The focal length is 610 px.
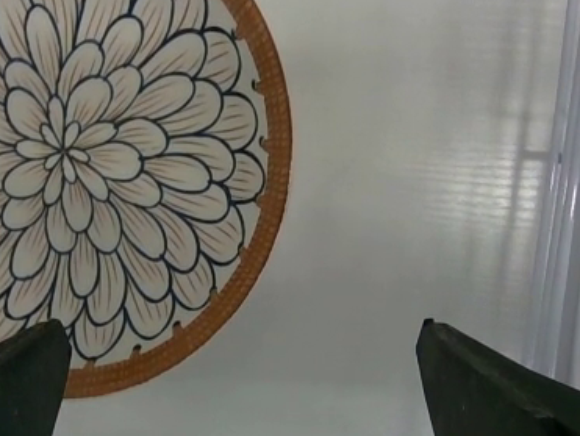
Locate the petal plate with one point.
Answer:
(50, 133)

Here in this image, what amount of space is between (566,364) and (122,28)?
0.753 ft

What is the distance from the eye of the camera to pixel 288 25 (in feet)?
0.84

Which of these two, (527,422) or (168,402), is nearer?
(527,422)

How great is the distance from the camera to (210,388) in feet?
0.90

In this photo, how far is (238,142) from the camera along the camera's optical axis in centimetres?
24.3

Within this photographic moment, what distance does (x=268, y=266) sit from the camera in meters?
0.27

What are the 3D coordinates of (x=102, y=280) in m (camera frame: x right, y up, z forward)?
(-0.082, -0.027, 0.263)

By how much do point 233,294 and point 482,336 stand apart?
0.352 ft

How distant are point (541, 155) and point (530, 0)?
6.0 centimetres

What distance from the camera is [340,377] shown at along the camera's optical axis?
10.48 inches

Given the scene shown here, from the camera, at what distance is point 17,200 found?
265 mm

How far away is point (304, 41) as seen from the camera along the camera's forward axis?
0.26m

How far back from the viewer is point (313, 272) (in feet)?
0.86

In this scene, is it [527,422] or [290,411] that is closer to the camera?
[527,422]

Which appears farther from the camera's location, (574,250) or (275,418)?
(275,418)

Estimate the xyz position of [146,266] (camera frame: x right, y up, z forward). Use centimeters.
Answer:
(-6.2, -2.1, 26.0)

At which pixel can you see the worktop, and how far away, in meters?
[386, 117], 0.254 meters

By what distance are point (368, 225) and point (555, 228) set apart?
0.246 feet
